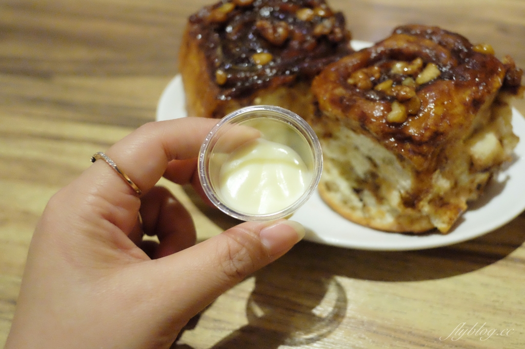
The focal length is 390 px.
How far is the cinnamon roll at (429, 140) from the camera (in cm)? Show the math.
Edges: (310, 90), (521, 90)
Physical span ≈ 11.5 cm
Span in pixels = 521 - 310 = 211 px
Distance from the camera = focal length * physical span / span in pixels = 390 * 11.5 / 211 = 21.3 cm
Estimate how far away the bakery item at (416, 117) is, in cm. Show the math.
Edges: (311, 89), (523, 89)
Physical span ≈ 11.6 cm
Span in pixels = 523 - 311 = 212 px
Distance from the camera = focal length * physical span / span in pixels = 390 * 11.6 / 212 = 21.3 cm
